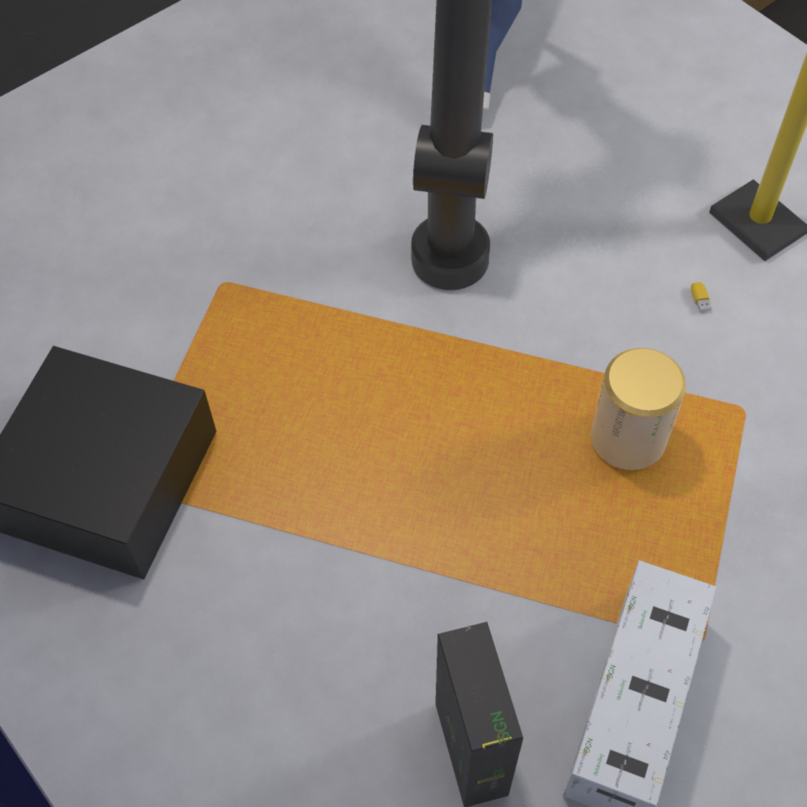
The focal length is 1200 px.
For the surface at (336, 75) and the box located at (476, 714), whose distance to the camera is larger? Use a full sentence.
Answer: Comparing the surface at (336, 75) with the box located at (476, 714), the object at greater depth is the surface at (336, 75).
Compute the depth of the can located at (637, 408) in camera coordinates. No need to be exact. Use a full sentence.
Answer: The depth of the can located at (637, 408) is 107 centimetres.
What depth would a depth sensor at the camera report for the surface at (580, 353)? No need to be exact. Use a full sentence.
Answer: The surface at (580, 353) appears at a camera distance of 124 centimetres.
